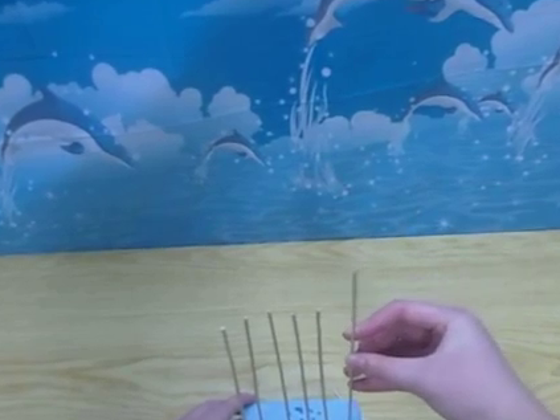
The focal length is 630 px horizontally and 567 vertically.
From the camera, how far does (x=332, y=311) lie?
0.707 m

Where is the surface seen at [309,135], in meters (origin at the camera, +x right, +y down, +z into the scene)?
(0.031, -0.090, 0.681)

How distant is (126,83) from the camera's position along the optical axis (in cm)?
62.3

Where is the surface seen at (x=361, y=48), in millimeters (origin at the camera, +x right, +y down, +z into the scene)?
(80, -177, 620)

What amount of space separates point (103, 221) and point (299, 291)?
0.826ft

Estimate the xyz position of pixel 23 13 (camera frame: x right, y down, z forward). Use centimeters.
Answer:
(-25.4, -21.6, 58.5)

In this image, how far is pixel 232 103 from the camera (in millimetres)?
652

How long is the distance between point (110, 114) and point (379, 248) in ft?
1.187

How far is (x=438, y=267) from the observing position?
745 millimetres

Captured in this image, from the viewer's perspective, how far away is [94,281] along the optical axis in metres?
0.733

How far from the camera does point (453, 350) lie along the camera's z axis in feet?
1.387

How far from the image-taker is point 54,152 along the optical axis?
0.680 metres

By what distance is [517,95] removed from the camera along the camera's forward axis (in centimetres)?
68.1

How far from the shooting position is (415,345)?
47.1cm
